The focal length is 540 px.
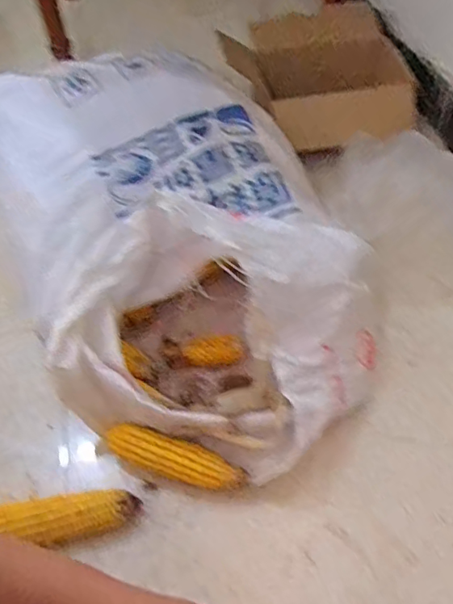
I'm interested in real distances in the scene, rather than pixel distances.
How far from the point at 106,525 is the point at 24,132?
0.711 meters

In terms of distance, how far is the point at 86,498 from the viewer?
2.102 ft

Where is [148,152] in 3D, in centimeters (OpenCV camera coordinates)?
(-12.3, -23.7, 85.0)

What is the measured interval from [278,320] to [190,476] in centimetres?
22.6

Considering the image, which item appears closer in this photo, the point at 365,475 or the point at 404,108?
the point at 365,475

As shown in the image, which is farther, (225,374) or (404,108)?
(404,108)

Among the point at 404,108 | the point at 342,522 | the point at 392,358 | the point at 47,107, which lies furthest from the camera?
the point at 404,108

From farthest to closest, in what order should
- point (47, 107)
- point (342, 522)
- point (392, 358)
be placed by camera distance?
point (47, 107), point (392, 358), point (342, 522)

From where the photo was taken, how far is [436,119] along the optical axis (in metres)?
1.143

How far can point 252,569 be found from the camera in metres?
0.625

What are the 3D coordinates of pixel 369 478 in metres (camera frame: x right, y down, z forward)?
(0.182, 0.224, 0.682)

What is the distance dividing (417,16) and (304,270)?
0.926m

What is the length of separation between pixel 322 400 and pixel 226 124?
49.4cm

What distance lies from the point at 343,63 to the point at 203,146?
0.574m

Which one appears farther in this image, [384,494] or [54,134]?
[54,134]

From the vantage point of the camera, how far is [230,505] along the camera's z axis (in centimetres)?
67.4

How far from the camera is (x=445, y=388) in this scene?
764 millimetres

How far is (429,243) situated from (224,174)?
337 mm

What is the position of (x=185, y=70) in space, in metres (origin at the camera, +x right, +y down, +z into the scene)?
(-0.072, -0.404, 0.941)

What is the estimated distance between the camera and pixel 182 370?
794 millimetres

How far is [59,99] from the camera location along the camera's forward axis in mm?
889

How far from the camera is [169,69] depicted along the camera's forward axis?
0.924 meters

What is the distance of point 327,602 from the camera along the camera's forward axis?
0.600 m
